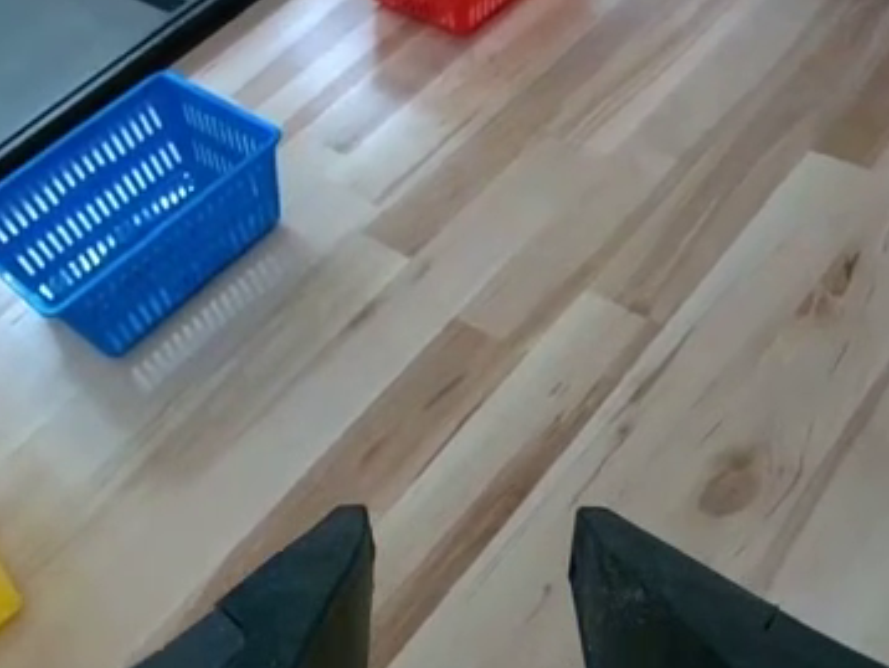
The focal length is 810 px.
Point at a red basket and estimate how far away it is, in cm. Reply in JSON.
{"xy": [460, 3], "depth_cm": 51.3}
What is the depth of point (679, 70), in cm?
47.9
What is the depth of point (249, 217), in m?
0.438
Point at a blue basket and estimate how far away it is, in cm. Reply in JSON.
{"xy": [140, 204], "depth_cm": 49.1}
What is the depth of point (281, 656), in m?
0.065
